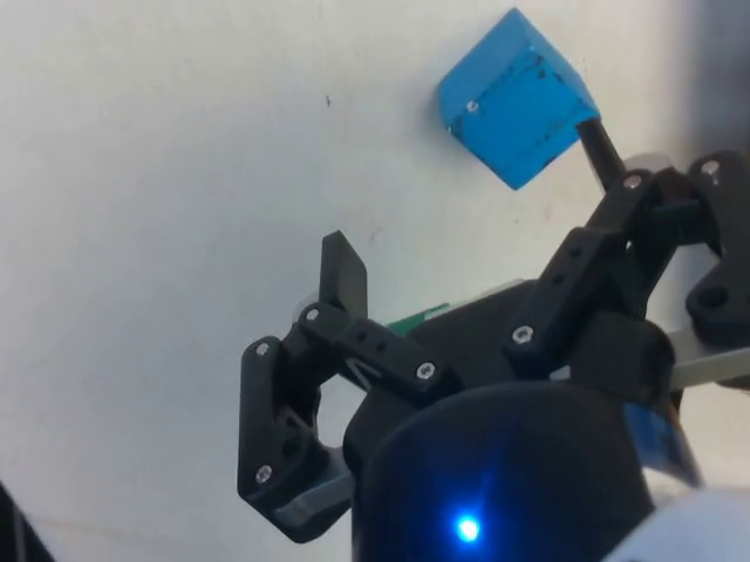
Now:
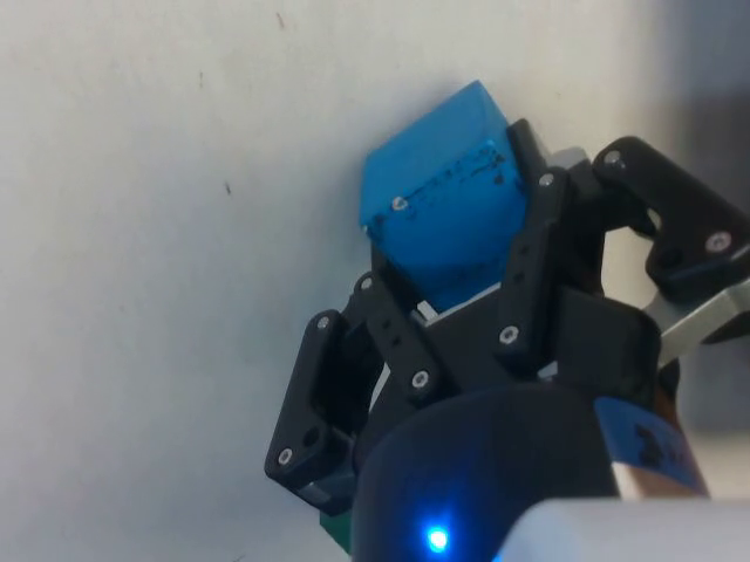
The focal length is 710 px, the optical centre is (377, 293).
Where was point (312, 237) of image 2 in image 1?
[390, 146]
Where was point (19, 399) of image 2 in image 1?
[135, 271]
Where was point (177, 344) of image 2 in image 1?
[270, 232]
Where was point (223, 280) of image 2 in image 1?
[314, 179]
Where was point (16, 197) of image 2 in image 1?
[158, 99]
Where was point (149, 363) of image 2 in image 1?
[245, 247]
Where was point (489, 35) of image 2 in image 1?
out of view
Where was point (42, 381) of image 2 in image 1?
[157, 256]
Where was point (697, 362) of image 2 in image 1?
[693, 270]
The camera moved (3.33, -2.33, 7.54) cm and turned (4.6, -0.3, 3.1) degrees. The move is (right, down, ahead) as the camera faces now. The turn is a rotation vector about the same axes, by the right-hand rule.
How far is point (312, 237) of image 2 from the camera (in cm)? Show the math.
Match in image 1: (390, 146)
Lens distortion: small
Corrected for the turn = (390, 146) rotated by (-4.6, 0.3, -3.1) degrees = (387, 204)
Parallax in x = 387 - 312 = 75 px
Pixels from centre = 387 - 377 = 10 px
Depth = (focal length * move right - pixels from centre * move ahead) / parallax = (710 * 3.33 - 10 * 7.54) / 75 = (2364.3 - 75.4) / 75 = 2288.9 / 75 = 30.5 cm
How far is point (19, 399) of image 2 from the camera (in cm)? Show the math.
Match in image 1: (135, 271)
Lens distortion: small
Corrected for the turn = (135, 271) rotated by (-4.6, 0.3, -3.1) degrees = (139, 341)
Parallax in x = 139 - 19 = 120 px
Pixels from centre = 139 - 377 = -238 px
Depth = (focal length * move right - pixels from centre * move ahead) / parallax = (710 * 3.33 - (-238) * 7.54) / 120 = (2364.3 - (-1794.52)) / 120 = 4158.82 / 120 = 34.7 cm
